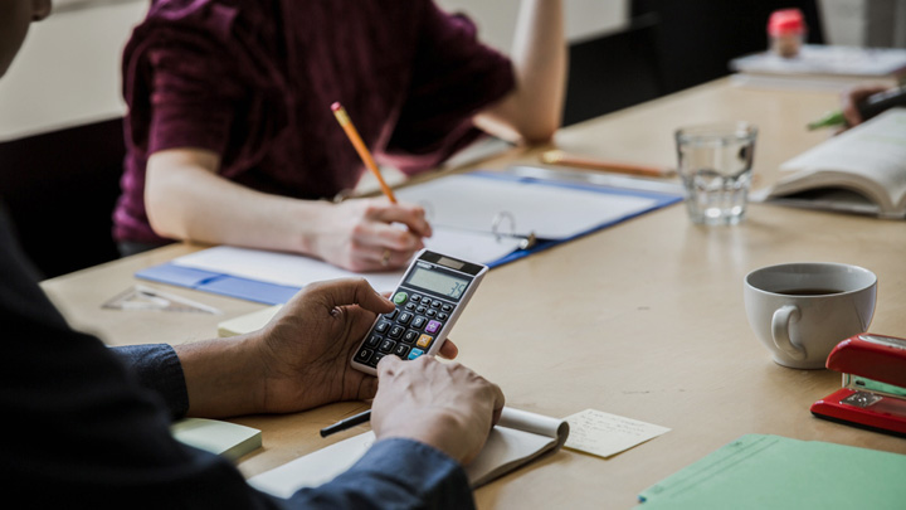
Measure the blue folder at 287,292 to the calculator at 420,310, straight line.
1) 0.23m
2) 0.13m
1
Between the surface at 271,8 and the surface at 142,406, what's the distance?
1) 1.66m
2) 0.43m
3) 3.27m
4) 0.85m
4
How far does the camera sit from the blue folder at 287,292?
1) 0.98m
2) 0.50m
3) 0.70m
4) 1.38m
4
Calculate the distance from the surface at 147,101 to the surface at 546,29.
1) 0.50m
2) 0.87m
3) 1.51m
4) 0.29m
1
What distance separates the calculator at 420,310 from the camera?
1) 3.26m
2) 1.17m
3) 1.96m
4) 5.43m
2
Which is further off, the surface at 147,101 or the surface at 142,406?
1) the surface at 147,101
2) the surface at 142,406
1
